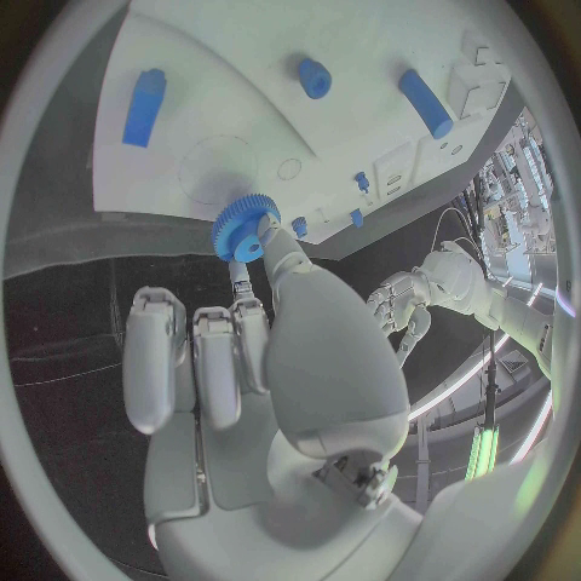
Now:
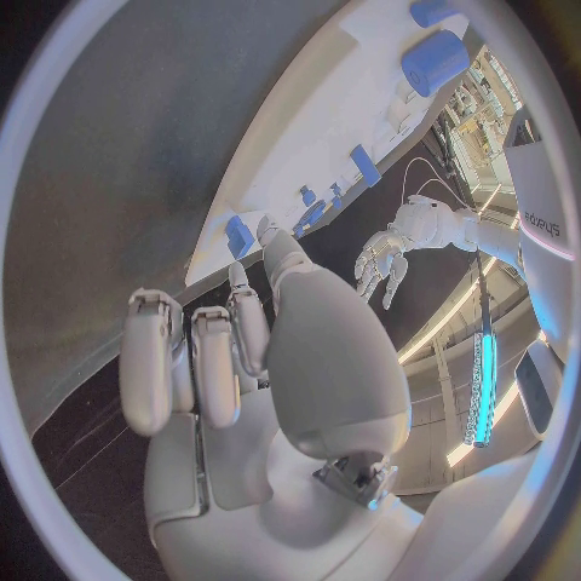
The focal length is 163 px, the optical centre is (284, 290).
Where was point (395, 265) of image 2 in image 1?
[416, 317]
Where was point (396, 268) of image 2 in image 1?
[417, 320]
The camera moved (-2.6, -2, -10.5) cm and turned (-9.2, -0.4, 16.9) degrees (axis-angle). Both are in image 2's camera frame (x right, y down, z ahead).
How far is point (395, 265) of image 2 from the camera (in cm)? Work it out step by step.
Same point in image 1: (416, 317)
Lens distortion: too large to triangulate
Depth by eye ≈ 34.1 cm
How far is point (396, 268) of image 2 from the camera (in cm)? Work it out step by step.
Same point in image 1: (417, 320)
Lens distortion: too large to triangulate
Depth by eye ≈ 33.8 cm
